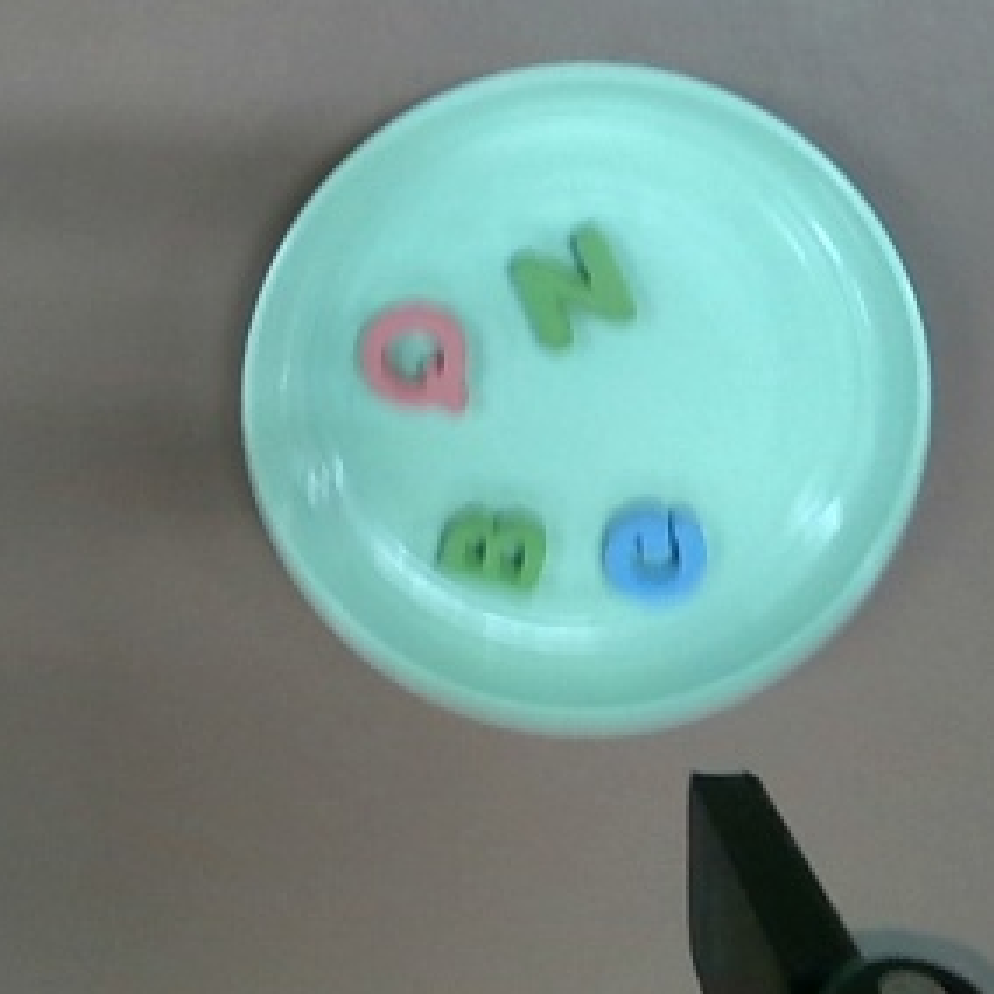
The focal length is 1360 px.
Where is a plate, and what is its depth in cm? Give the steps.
Position in the image: (586, 390)
Edge pixels: (243, 399), (929, 399)
Size in the image = 929 − 243 = 686 px
Physical size ≈ 19.8 cm
Depth = focal length × physical size ÷ size in the image = 1360 × 19.8 ÷ 686 = 39.3 cm
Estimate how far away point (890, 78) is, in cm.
39.2
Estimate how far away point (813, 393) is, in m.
0.404
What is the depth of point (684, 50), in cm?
39.6
